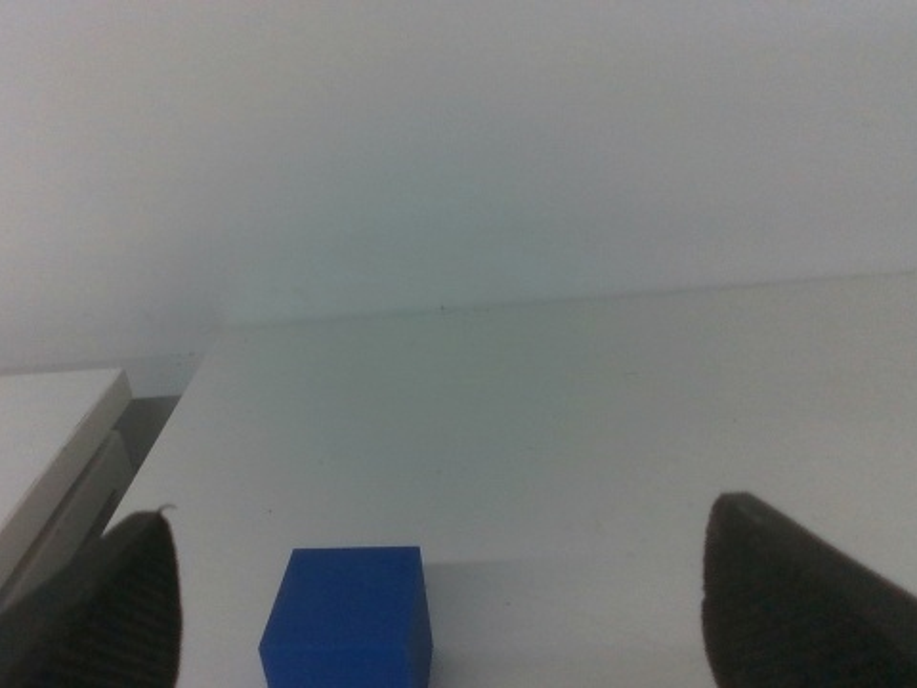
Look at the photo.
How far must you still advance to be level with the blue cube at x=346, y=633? Close to 0.140 m.
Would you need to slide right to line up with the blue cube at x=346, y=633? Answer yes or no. No.
